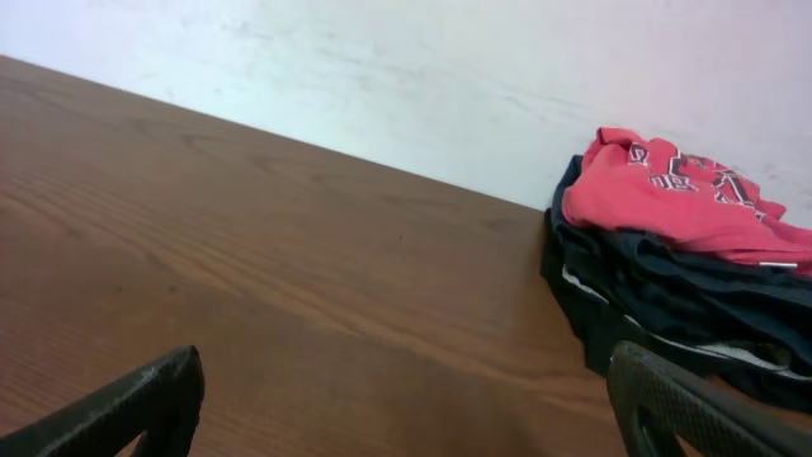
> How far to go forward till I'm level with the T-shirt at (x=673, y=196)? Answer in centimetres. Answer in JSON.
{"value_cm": 28}
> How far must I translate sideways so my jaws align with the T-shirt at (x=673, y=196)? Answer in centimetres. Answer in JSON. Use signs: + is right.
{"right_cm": 25}
